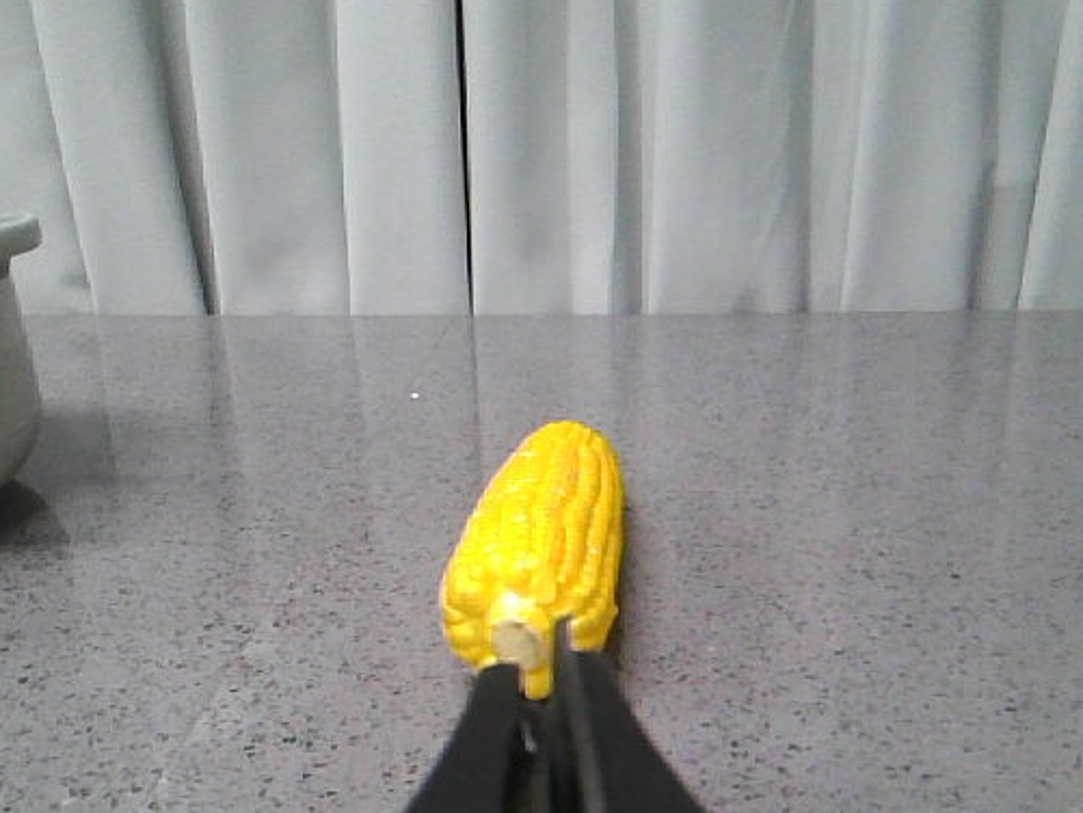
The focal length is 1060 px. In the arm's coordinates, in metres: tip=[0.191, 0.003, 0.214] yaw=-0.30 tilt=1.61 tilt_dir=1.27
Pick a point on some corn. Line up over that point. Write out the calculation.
Corn: pixel (535, 561)
Where the gripper would land: below the image
Offset right in the image ≈ -0.005 m
Offset up in the image ≈ 0.168 m
Image right, in the arm's axes = (cos(yaw), sin(yaw)) = (cos(-0.30), sin(-0.30)) = (0.955, -0.296)
Image up, in the arm's axes = (-sin(yaw), cos(yaw)) = (0.296, 0.955)
Move = offset right × image right + offset up × image up = -0.005 × (0.955, -0.296) + 0.168 × (0.296, 0.955) = (0.045, 0.162) m
New position = tip + move = (0.191, 0.003) + (0.045, 0.162) = (0.236, 0.165) m
Distance to move = √(0.045² + 0.162²) = 0.168 m
Already lined up (within 0.02 m)? 0.168 ≥ 0.02, so no
